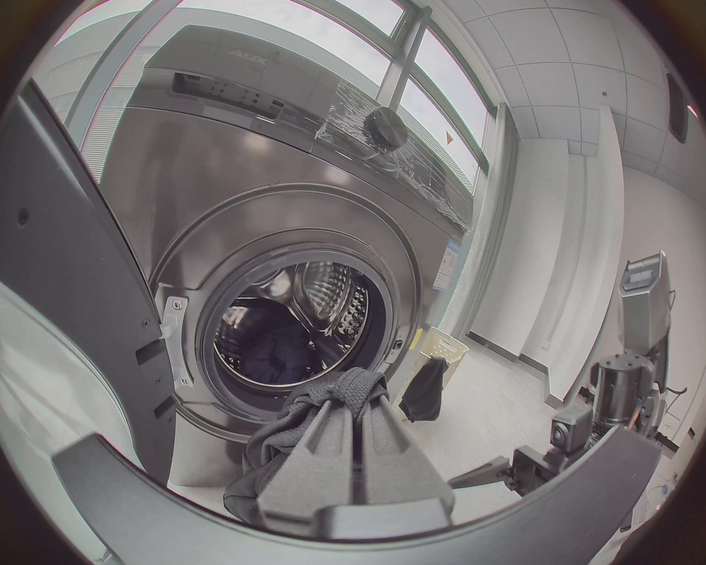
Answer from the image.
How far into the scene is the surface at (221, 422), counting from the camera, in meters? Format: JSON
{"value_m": 0.231}
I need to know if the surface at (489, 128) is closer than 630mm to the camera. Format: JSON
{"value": false}
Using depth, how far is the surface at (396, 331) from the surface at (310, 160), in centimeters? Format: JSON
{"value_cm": 33.5}
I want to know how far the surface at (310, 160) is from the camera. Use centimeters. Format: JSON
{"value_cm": 18.4}
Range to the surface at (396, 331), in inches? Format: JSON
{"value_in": 15.0}
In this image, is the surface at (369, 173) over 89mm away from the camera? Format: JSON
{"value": true}
